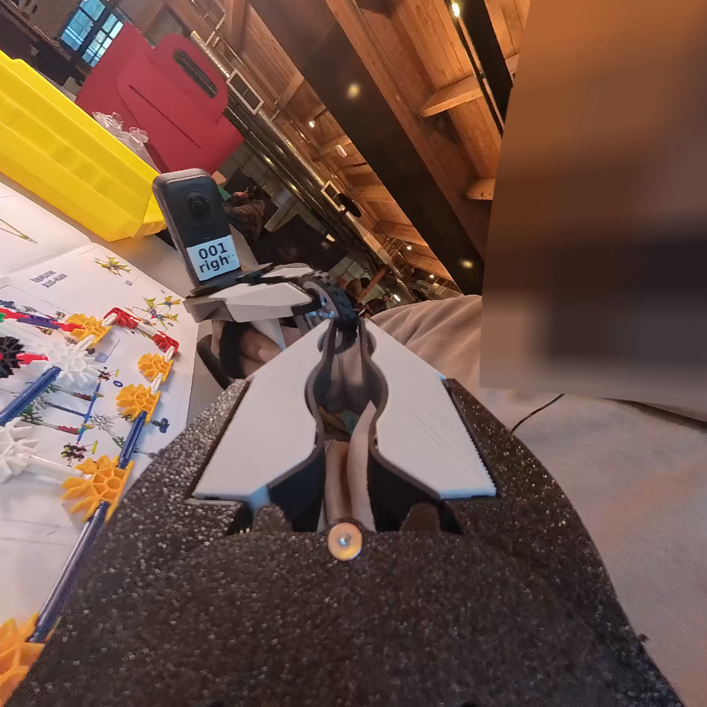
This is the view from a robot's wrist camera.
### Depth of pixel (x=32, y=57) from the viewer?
Pixel (x=32, y=57) has a depth from the camera of 2555 mm.

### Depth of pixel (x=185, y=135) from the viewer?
Pixel (x=185, y=135) has a depth from the camera of 843 mm.

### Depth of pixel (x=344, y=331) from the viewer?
Pixel (x=344, y=331) has a depth from the camera of 143 mm.

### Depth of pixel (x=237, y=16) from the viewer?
Pixel (x=237, y=16) has a depth from the camera of 4570 mm.

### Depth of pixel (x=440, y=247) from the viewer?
Pixel (x=440, y=247) has a depth from the camera of 4751 mm.

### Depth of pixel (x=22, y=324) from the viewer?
Pixel (x=22, y=324) has a depth from the camera of 198 mm.

